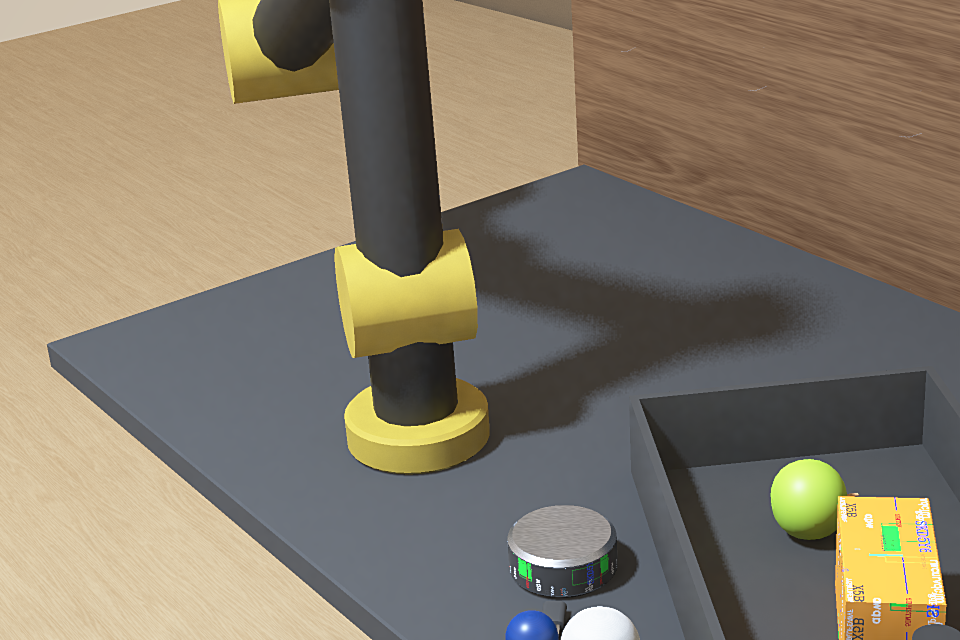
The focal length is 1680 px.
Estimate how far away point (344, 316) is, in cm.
147.0
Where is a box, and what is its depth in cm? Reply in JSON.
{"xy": [886, 568], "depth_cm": 115.4}
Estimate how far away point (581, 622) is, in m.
1.169
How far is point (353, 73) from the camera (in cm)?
134.7
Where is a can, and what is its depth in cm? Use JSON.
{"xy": [562, 551], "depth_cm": 128.2}
